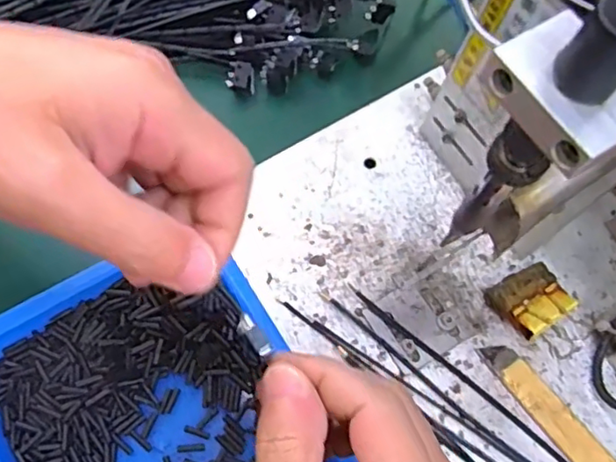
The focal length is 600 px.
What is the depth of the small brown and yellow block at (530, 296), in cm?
34.1
